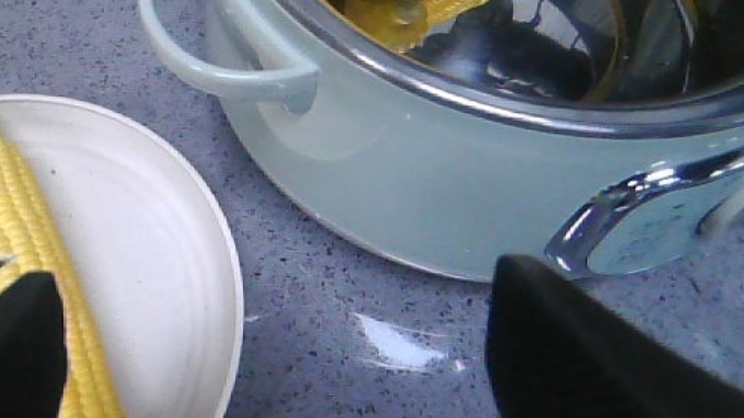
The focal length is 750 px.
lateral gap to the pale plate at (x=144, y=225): left by 5.4 cm
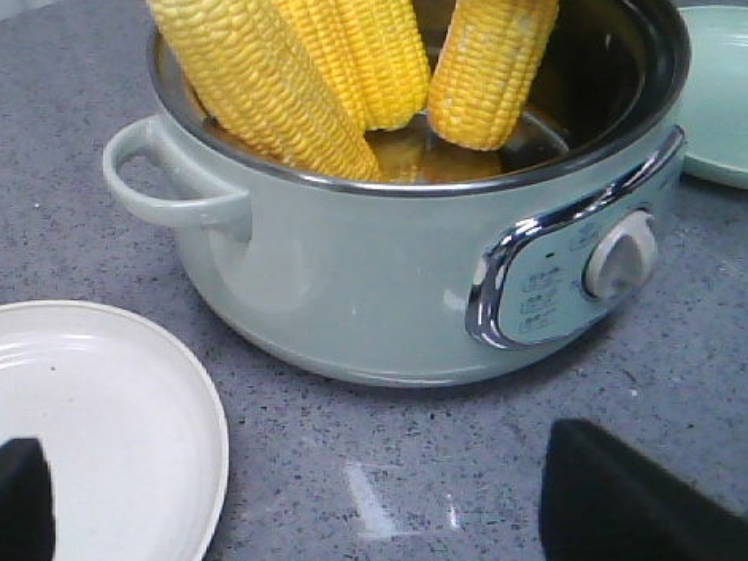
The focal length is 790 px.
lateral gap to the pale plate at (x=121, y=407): left by 8.1 cm
